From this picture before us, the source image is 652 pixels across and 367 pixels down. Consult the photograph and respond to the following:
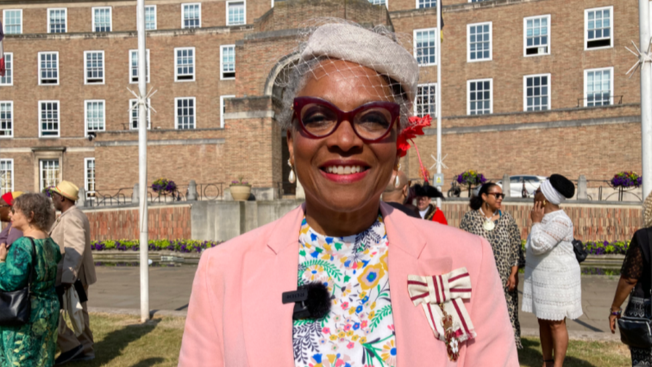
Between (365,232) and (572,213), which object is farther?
(572,213)

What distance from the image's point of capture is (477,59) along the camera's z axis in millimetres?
33656

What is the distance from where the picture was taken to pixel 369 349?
168 cm

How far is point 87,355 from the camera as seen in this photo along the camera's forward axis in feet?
21.3

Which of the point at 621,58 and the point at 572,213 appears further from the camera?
the point at 621,58

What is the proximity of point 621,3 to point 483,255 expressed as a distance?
36232 millimetres

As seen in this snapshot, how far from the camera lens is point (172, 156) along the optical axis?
34.1 m

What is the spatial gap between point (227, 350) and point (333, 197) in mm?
648

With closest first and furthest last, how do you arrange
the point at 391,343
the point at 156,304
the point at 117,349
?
the point at 391,343
the point at 117,349
the point at 156,304

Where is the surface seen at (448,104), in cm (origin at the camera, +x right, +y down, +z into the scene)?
(858, -552, 3388)

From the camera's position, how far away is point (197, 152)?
3400cm

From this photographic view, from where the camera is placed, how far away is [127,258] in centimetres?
1806

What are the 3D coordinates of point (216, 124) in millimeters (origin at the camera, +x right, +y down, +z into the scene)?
(-8590, -4623, 38062)

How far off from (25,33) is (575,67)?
4272 cm

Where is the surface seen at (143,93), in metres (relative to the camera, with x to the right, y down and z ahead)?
(-3.29, -1.61, 8.73)

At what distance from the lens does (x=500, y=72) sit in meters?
33.2

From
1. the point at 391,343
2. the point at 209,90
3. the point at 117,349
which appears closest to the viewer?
the point at 391,343

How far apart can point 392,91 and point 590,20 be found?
35.5 metres

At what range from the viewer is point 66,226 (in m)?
6.59

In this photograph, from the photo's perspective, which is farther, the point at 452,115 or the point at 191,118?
the point at 191,118

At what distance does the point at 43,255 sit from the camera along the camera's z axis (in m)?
4.84

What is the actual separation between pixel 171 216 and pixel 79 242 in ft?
46.2

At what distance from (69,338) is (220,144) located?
28.5m
